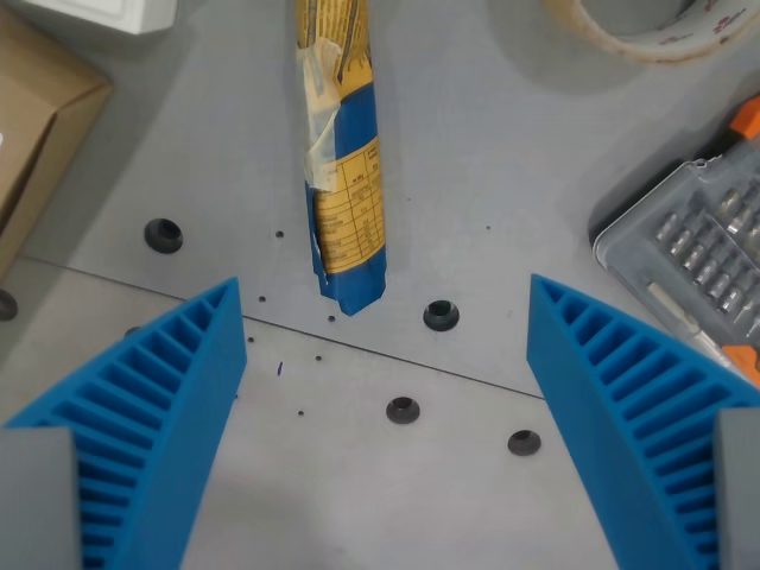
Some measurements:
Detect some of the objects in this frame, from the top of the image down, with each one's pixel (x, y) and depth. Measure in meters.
tape roll: [705, 26]; 0.273 m
brown cardboard box: [50, 99]; 0.260 m
blue and yellow packet: [343, 173]; 0.296 m
screwdriver bit set: [689, 249]; 0.324 m

